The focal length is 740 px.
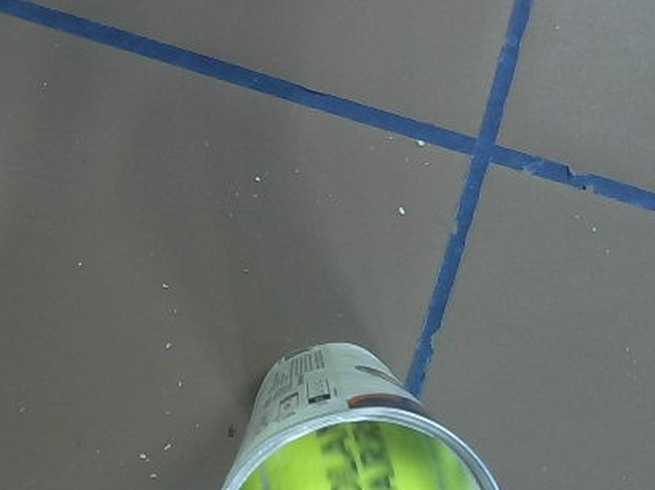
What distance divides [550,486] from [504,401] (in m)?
0.05

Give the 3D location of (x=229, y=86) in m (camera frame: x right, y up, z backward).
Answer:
(-0.052, 0.084, -0.395)

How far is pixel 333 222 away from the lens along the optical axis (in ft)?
1.29

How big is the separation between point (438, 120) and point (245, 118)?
10.3 cm

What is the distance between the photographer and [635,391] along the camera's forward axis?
15.56 inches

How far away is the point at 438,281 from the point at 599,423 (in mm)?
115

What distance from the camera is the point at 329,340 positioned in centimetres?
39.1

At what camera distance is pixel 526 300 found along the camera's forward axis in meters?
0.40

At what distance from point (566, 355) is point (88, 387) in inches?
9.94

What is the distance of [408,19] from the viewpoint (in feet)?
1.31

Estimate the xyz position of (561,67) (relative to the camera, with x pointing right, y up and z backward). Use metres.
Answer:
(0.126, 0.096, -0.400)

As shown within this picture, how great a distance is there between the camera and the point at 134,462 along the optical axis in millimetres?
386

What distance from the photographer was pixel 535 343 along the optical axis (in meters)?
0.39

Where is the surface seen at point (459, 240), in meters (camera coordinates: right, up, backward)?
(0.070, 0.003, -0.395)

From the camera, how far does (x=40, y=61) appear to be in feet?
1.29

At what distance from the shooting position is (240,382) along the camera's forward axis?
1.277 ft

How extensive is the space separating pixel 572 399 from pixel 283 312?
0.527 feet

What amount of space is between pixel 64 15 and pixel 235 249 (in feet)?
0.51
